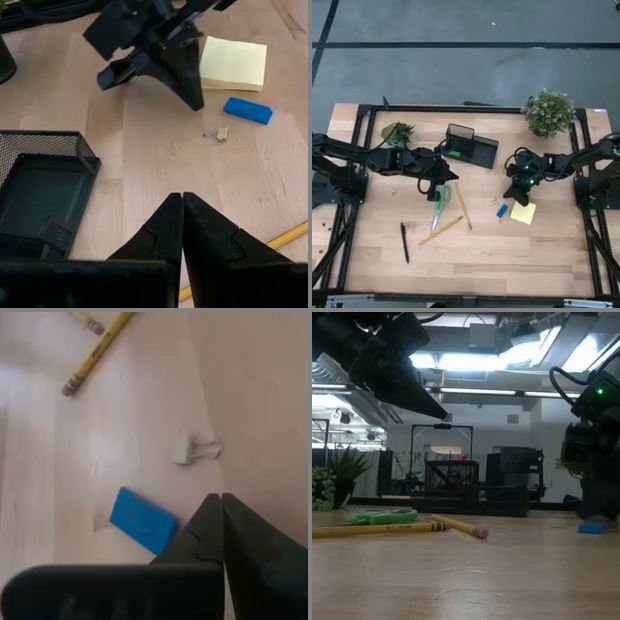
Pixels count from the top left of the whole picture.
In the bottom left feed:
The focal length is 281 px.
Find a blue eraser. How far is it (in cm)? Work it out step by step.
Position in the image: (143, 520)
Edges: (132, 538), (152, 503)
Size in pixels = sqrt((152 - 132)^2 + (538 - 503)^2) = 40 px
True size ≈ 2.1 cm
Depth = focal length * true size / size in pixels = 281 * 2.1 / 40 = 14.8 cm
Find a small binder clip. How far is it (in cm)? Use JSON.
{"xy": [196, 449], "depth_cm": 13.6}
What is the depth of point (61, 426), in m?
0.220
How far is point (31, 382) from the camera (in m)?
0.276
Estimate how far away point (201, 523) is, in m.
0.080
